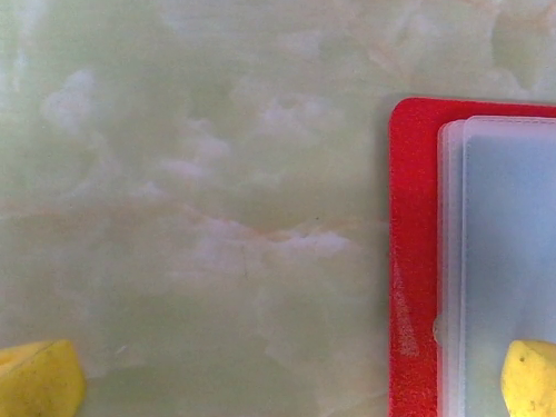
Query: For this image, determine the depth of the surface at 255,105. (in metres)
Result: 0.104
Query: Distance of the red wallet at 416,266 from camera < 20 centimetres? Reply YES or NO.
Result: YES
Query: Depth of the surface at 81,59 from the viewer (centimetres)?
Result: 10.0
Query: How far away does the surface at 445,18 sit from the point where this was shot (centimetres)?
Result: 11.1
